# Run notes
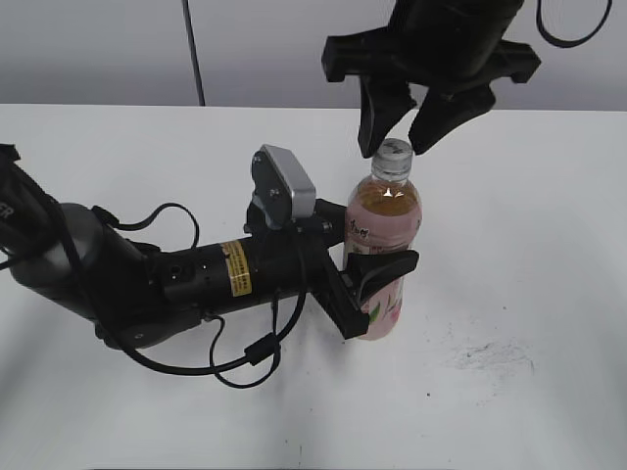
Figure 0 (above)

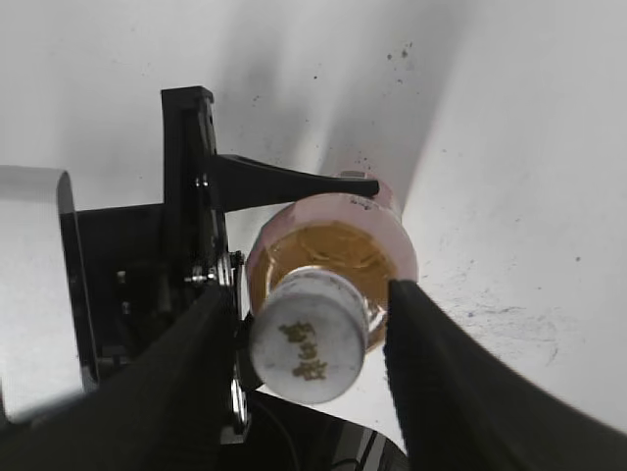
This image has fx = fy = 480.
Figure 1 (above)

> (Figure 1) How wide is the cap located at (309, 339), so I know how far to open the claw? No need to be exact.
0.03m
